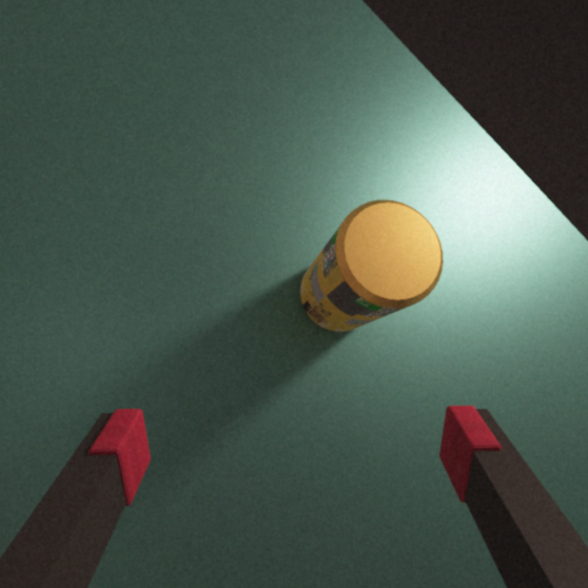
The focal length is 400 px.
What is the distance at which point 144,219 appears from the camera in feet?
1.10

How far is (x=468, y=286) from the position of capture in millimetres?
371

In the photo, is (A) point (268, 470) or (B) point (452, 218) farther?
(B) point (452, 218)

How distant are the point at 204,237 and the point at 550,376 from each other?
1.089 feet

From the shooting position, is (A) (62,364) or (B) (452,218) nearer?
(A) (62,364)

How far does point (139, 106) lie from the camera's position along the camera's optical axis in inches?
13.99

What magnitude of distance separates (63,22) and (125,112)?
0.337 feet

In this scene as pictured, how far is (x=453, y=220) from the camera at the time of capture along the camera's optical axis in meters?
0.38

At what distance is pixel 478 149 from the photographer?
1.328 feet

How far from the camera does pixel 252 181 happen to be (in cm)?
35.8

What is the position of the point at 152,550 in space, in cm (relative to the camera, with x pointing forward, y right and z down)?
(28.7, -10.1, 18.2)

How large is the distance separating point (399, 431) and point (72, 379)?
260 mm

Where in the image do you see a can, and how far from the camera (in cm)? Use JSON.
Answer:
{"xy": [372, 267], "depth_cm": 22.7}

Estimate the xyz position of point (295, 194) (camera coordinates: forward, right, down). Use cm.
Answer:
(36.2, 0.1, -8.9)

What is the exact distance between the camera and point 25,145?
33.2cm

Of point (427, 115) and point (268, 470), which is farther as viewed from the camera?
point (427, 115)

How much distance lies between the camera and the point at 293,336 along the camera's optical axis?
0.34 meters

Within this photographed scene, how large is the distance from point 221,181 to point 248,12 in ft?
0.60
